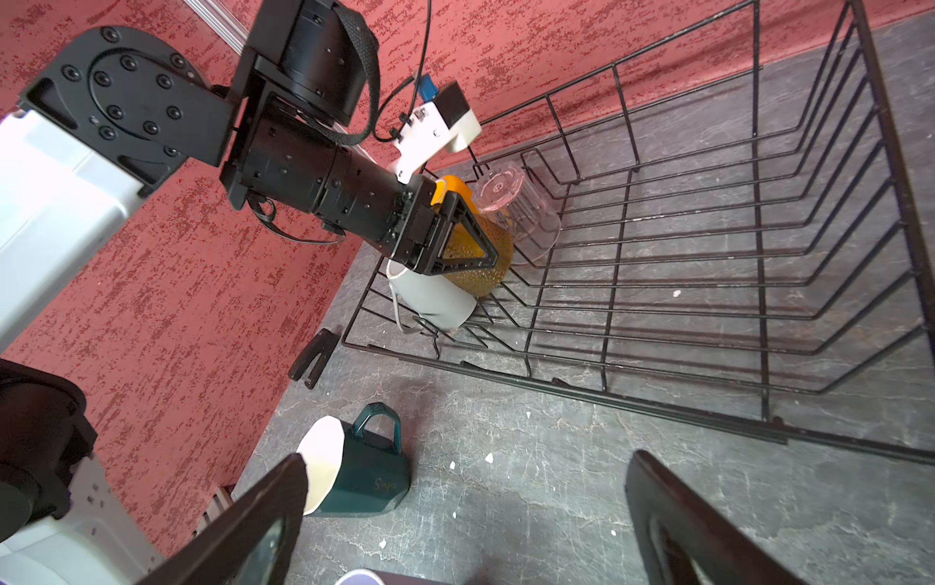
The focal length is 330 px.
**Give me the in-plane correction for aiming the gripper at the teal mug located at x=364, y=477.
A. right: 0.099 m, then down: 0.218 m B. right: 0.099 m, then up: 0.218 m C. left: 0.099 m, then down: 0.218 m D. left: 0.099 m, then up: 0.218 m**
C

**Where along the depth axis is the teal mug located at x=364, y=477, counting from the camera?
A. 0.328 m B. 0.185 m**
A

